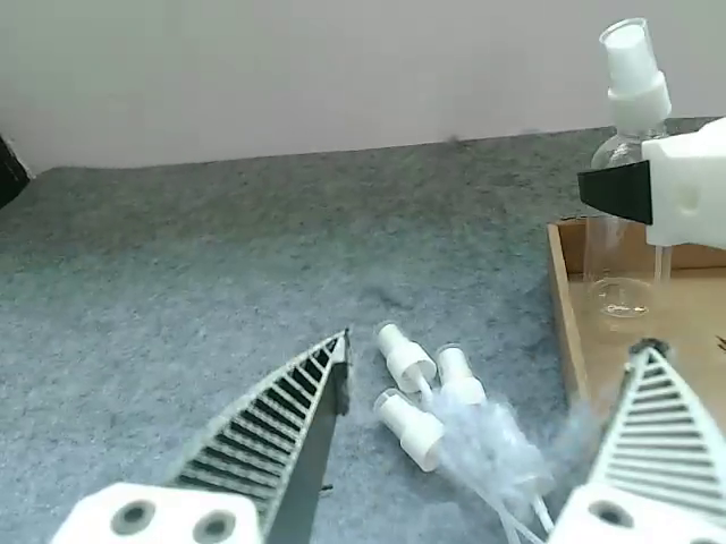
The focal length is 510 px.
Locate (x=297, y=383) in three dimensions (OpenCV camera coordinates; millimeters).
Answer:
(-15, 26, 117)

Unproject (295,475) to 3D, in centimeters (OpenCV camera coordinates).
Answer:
(-1.2, 3.6, 9.1)

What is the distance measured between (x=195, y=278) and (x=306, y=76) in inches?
7.50

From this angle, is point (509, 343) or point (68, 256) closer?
point (509, 343)

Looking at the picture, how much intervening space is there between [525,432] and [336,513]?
0.321 feet

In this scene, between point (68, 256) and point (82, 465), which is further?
point (68, 256)

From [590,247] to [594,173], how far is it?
78mm

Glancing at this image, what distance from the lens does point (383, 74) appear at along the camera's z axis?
417 millimetres

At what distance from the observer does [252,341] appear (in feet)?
1.063

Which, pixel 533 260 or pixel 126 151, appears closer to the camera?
pixel 533 260

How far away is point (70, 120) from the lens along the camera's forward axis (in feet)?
1.620

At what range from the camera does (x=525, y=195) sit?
0.376 m

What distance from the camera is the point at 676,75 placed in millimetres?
383

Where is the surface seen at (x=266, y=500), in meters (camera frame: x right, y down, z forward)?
(-0.015, 0.037, 0.083)

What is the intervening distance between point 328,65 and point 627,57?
269 mm

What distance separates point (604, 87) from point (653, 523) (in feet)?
1.323

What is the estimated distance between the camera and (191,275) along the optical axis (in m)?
0.382

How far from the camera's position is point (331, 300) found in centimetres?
33.6

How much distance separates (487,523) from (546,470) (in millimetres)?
35

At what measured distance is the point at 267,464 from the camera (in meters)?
0.091

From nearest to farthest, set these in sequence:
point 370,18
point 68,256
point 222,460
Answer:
1. point 222,460
2. point 370,18
3. point 68,256

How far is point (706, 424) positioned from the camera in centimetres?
8.5

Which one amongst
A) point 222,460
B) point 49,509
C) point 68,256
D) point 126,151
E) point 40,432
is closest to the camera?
point 222,460
